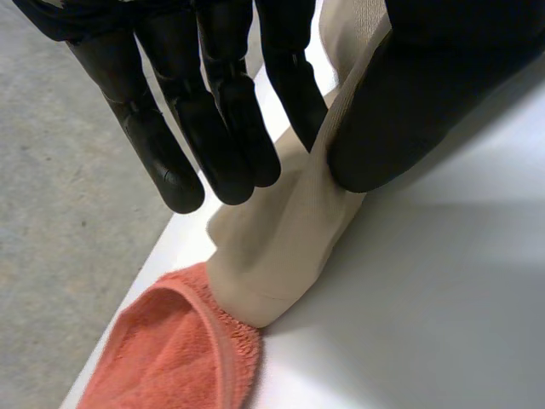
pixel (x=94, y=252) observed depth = 18.3 inches
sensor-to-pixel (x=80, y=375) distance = 17.0 inches
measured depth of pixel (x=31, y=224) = 16.9 inches
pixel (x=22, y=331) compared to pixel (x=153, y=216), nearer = Pixel (x=22, y=331)
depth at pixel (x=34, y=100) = 17.6 inches
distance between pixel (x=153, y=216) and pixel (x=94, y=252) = 3.7 inches
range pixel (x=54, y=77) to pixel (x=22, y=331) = 13.4 inches
